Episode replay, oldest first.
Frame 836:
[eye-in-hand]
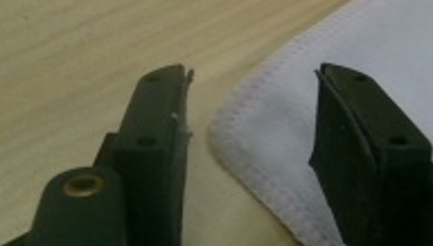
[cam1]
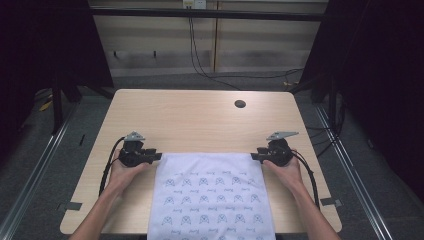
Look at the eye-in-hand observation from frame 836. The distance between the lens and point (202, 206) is 4.8 in.
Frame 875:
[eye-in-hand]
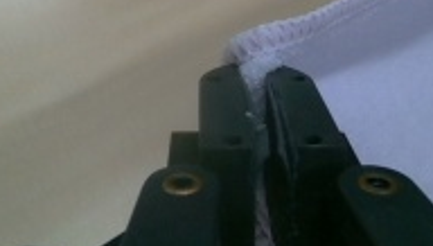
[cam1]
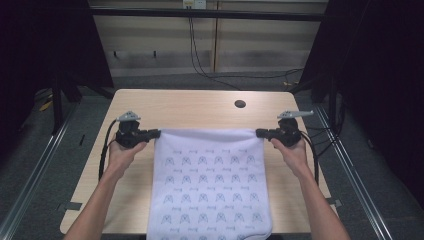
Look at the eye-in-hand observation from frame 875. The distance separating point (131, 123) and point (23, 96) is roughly 2.0 in.
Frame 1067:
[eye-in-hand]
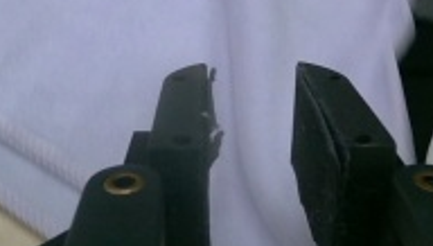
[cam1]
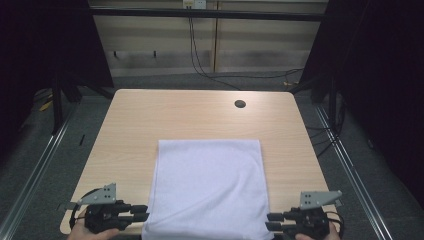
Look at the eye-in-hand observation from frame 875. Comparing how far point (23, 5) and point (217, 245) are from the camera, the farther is point (23, 5).
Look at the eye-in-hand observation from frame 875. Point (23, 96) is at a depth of 8.5 in.
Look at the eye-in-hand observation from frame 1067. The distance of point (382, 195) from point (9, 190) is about 5.1 in.
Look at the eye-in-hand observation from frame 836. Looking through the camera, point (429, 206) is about 2.8 in away.
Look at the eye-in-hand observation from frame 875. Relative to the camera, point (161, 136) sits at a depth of 8.7 in.
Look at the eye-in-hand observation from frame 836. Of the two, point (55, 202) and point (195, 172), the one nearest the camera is point (55, 202).
